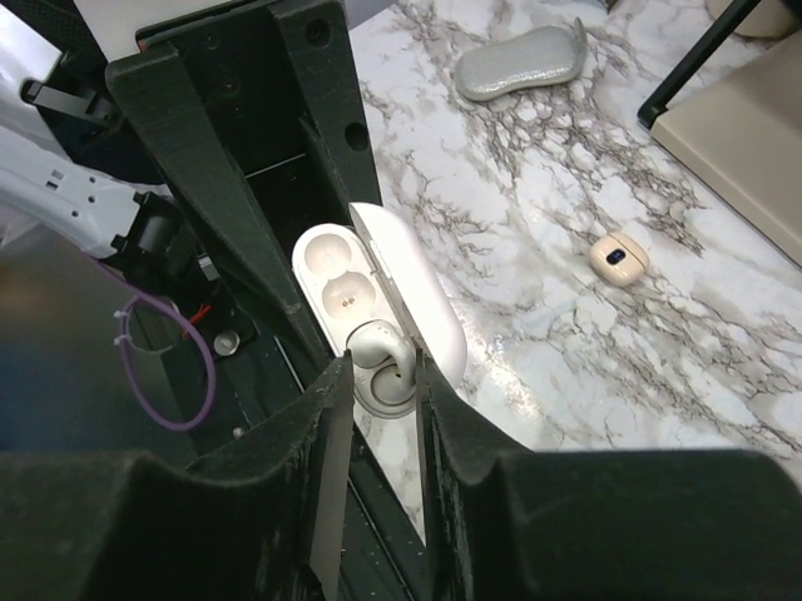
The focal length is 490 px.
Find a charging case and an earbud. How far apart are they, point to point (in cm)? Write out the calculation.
Charging case: pixel (369, 274), depth ≈ 15.7 cm
Earbud: pixel (374, 341), depth ≈ 14.9 cm
Difference across the image ≈ 2.1 cm
Depth difference = 15.7 - 14.9 = 0.8 cm
Total distance = √(difference across the image² + depth difference²) = √(2.1² + 0.8²) = 2.2 cm
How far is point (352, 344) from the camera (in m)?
0.152
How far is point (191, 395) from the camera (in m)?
0.535
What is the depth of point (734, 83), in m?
0.520
